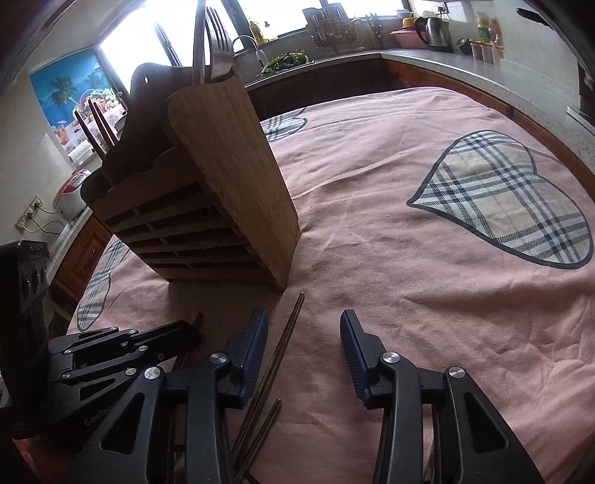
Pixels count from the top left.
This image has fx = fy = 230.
the depth at point x=466, y=146? A rough figure will do. Say it as you would aloud.
Seven inches
Give the depth of point x=147, y=345 relative to the camera. A rough figure will do. Say it as you would aloud.
Five inches
What's the range from the camera to point x=275, y=189? A rough figure will do. Say it as you would aloud.
Six inches
